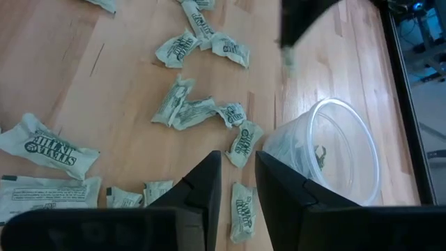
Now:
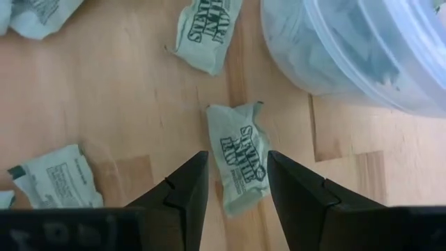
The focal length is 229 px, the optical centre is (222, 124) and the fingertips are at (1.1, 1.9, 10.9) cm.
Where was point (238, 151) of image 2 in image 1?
[243, 208]
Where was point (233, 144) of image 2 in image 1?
[242, 204]
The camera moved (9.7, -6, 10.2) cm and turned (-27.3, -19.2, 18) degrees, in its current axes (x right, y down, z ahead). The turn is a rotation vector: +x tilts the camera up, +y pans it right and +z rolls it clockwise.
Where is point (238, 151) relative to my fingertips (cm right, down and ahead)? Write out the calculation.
In image 1: (243, 208)
Lens distortion: small
Without the rotation = (243, 208) rotated by (27.3, 19.2, -18) degrees = (333, 75)
Disparity in x = 333 − 238 = 95 px
Pixels from centre = 333 − 222 = 111 px
Depth = (focal length × move right − pixels from centre × move ahead) ÷ disparity = (229 × 9.7 − 111 × 10.2) ÷ 95 = (2221.3 − 1132.2) ÷ 95 = 1089.1 ÷ 95 = 11.5 cm
Right of the camera = (x − centre x) × depth ÷ focal length = (238 − 222) × 11.5 ÷ 229 = 0.8 cm
Down from the camera = (y − centre y) × depth ÷ focal length = (151 − 124) × 11.5 ÷ 229 = 1.4 cm
From the fingertips = (right, down, depth) − fingertips = (0.8, 1.4, 11.5) − (1.1, 1.9, 10.9) = (-0.3, -0.5, 0.6) cm
Between the fingers? maybe
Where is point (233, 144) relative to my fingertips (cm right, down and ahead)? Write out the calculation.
In image 1: (242, 204)
Lens distortion: small
Without the rotation = (242, 204) rotated by (27.3, 19.2, -18) degrees = (331, 71)
Disparity in x = 331 − 233 = 98 px
Pixels from centre = 331 − 222 = 109 px
Depth = (focal length × move right − pixels from centre × move ahead) ÷ disparity = (229 × 9.7 − 109 × 10.2) ÷ 98 = (2221.3 − 1111.8) ÷ 98 = 1109.5 ÷ 98 = 11.3 cm
Right of the camera = (x − centre x) × depth ÷ focal length = (233 − 222) × 11.3 ÷ 229 = 0.5 cm
Down from the camera = (y − centre y) × depth ÷ focal length = (144 − 124) × 11.3 ÷ 229 = 1.0 cm
From the fingertips = (right, down, depth) − fingertips = (0.5, 1.0, 11.3) − (1.1, 1.9, 10.9) = (-0.6, -0.9, 0.4) cm
Between the fingers? maybe
